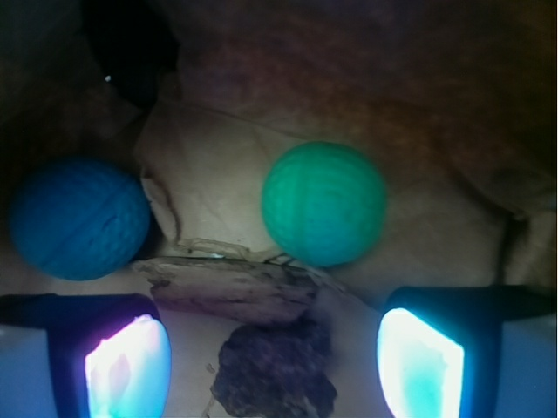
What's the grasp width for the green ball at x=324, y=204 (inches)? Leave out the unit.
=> 1.4
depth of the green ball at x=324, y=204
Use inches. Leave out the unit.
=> 3.1
